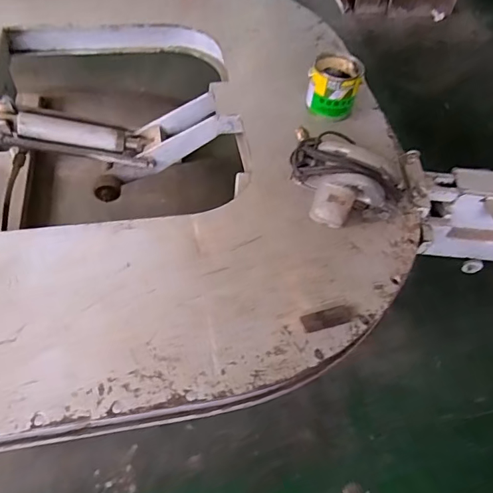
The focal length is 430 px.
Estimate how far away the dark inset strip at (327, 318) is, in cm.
101.5
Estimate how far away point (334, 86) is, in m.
1.377
